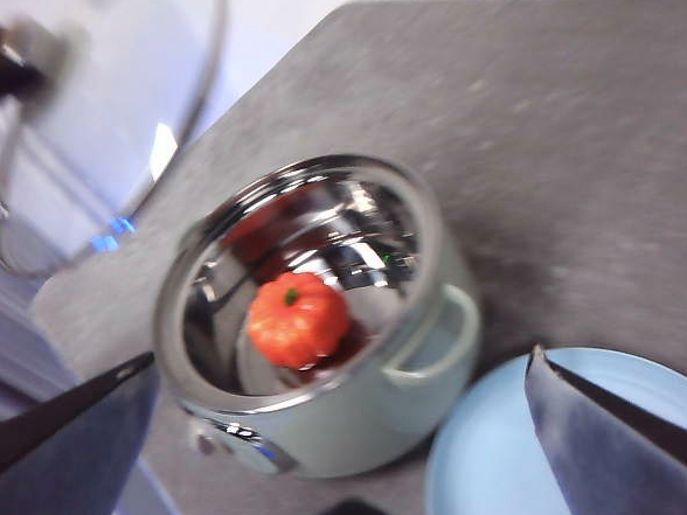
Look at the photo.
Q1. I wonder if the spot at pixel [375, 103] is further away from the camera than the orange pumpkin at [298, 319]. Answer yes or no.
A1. Yes

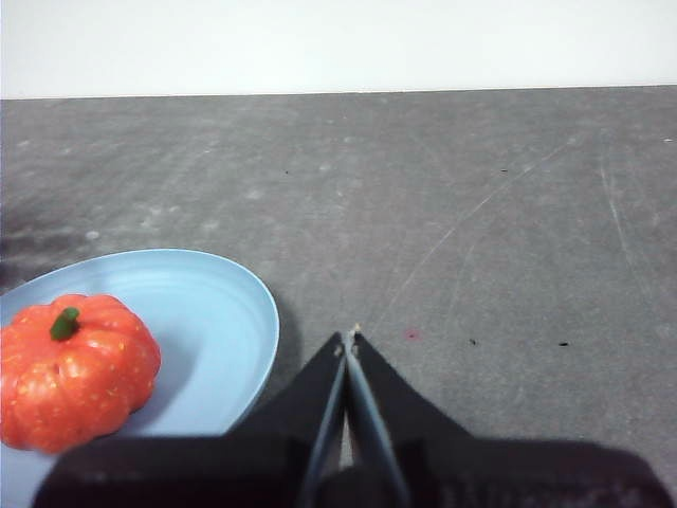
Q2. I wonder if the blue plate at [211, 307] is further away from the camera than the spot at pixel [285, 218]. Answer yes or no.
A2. No

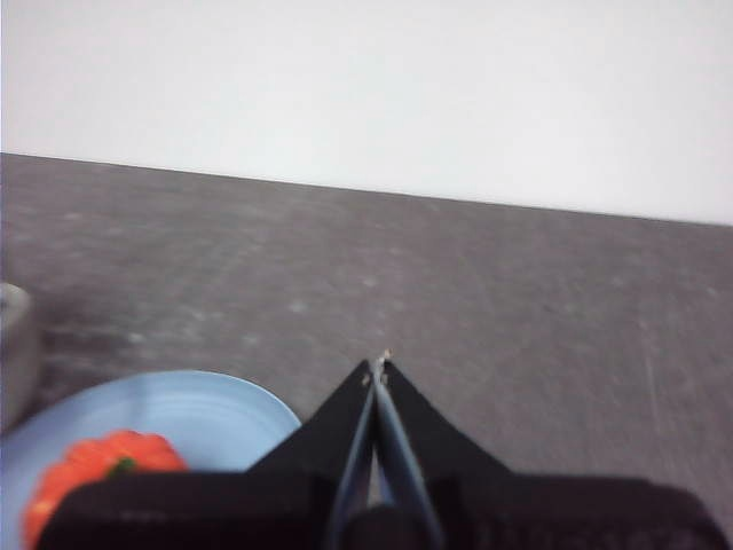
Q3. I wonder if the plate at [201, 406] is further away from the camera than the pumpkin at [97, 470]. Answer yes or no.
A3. Yes

